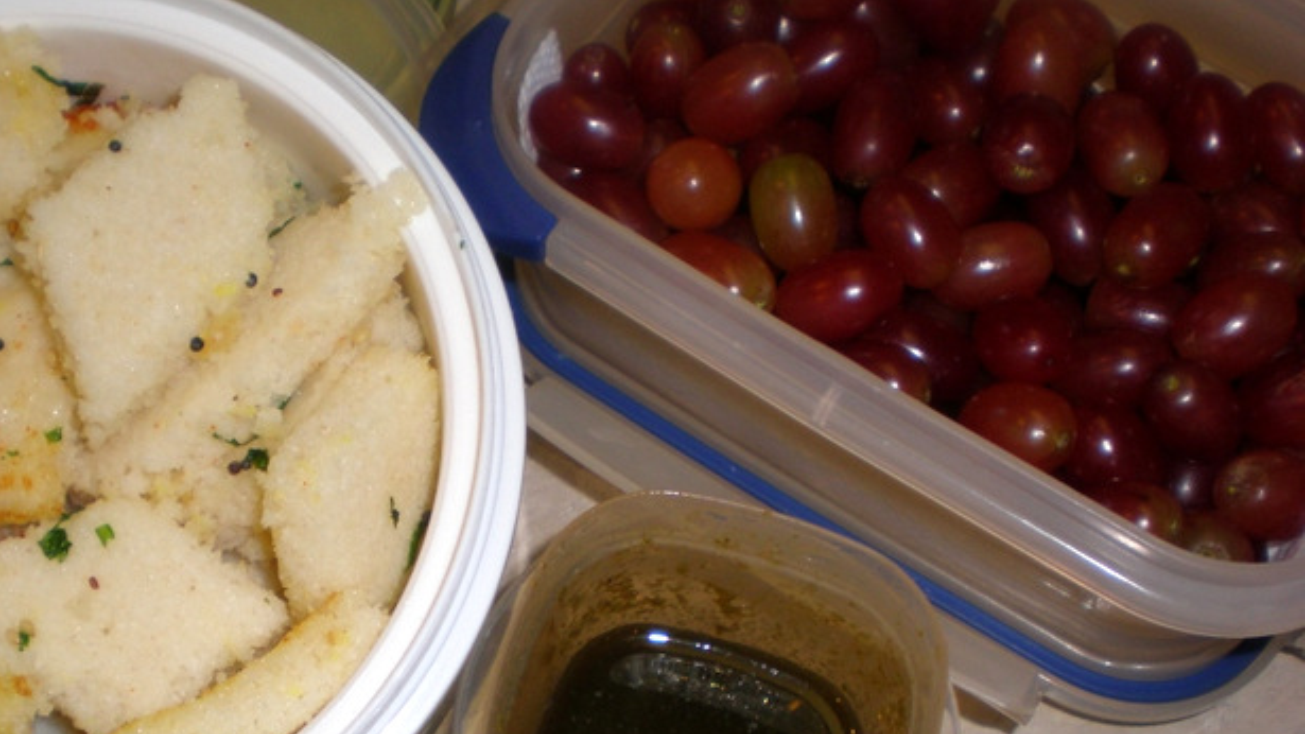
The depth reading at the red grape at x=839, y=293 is 29.1 cm.
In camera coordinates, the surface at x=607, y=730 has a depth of 30.7 cm.
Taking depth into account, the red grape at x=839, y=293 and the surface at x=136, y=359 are 11.6 cm apart.
